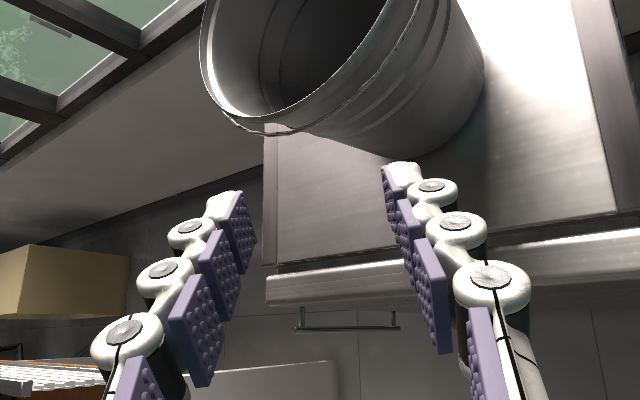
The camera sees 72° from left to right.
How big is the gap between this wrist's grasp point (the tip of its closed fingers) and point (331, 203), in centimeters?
52.8

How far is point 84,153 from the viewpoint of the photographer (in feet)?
5.951

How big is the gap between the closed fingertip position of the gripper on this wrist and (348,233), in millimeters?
499

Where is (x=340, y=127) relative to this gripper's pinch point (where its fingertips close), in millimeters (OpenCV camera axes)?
(23, -85, 310)

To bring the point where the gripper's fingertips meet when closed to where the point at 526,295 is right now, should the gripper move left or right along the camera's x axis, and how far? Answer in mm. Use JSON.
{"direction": "right", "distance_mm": 41}

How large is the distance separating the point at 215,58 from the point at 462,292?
1.624 feet

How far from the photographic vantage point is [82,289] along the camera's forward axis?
2.457 meters

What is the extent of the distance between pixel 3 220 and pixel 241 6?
297.9 centimetres

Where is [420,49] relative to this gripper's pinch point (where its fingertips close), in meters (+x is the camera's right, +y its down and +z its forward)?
(0.095, -0.150, 0.265)

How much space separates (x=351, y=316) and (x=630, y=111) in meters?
1.288

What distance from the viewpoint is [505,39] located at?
0.554 m

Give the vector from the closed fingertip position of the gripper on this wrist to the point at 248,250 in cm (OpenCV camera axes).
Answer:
(-2.4, 0.9, 1.0)

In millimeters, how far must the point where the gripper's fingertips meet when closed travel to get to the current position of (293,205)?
580

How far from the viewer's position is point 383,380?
148.2 centimetres

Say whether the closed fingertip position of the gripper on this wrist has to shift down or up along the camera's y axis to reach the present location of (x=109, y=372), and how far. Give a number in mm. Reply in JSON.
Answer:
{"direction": "down", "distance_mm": 26}

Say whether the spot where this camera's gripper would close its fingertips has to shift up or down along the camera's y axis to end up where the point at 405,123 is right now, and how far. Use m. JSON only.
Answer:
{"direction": "up", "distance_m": 0.094}

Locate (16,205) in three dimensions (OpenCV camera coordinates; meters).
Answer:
(-1.711, 0.031, 2.498)

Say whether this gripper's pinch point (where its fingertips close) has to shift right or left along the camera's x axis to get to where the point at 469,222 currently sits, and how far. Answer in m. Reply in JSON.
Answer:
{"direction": "right", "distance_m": 0.038}

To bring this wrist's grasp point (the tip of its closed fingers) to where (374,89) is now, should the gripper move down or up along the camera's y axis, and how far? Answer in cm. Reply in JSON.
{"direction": "up", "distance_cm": 11.3}

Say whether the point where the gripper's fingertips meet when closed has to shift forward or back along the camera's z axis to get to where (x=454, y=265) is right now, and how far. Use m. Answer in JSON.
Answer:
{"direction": "back", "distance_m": 0.049}
